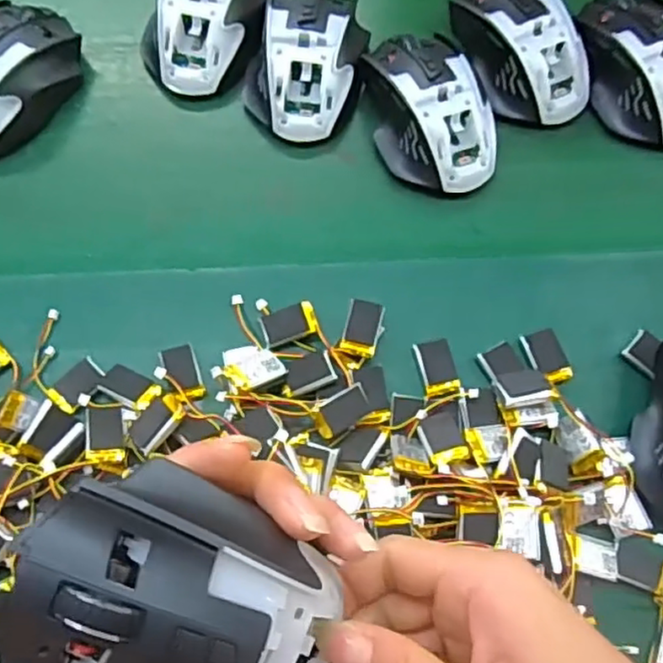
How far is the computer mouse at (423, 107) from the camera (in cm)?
42.0
